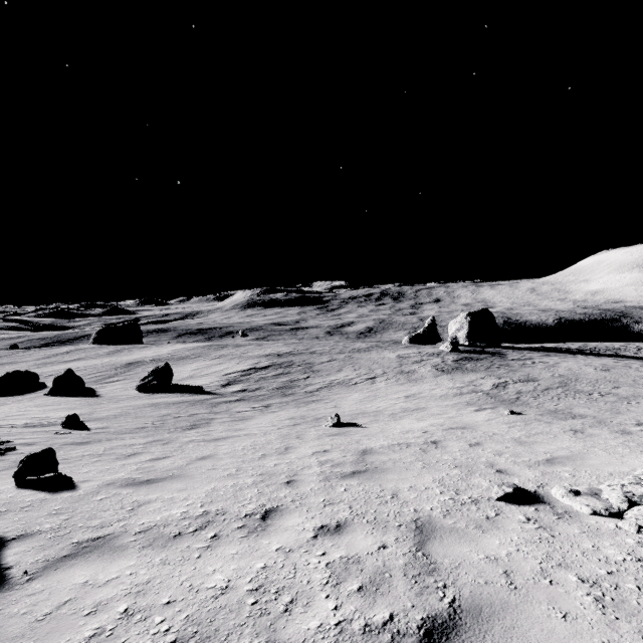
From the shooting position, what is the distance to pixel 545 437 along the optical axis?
8789 mm

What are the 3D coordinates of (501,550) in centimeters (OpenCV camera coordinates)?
(199, 252, 355)

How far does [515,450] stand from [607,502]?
3477mm

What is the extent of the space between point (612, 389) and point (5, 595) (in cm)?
2284

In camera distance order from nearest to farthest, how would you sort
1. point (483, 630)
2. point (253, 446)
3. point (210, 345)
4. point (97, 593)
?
point (483, 630), point (97, 593), point (253, 446), point (210, 345)

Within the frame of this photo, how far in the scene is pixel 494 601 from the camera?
2.75 meters

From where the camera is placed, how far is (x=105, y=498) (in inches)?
214

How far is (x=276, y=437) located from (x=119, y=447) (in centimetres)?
466

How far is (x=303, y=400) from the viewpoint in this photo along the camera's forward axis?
19281 mm

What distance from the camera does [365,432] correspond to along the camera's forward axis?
10.9m

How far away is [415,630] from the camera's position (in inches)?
97.0

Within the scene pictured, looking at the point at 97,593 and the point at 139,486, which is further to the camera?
the point at 139,486

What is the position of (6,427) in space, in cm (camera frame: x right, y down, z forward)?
(-1286, 433, 1312)

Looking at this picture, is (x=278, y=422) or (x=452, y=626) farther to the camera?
(x=278, y=422)

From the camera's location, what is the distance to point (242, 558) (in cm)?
356

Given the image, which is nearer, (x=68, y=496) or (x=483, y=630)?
(x=483, y=630)

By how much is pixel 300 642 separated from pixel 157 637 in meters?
1.12

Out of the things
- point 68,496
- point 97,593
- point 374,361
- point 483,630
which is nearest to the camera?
point 483,630

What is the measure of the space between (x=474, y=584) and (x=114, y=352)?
246 feet

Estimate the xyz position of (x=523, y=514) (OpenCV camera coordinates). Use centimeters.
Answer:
(278, 265, 441)

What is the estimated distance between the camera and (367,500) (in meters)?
5.11

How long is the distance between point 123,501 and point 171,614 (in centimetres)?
334

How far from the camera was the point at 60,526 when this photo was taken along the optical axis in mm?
4430
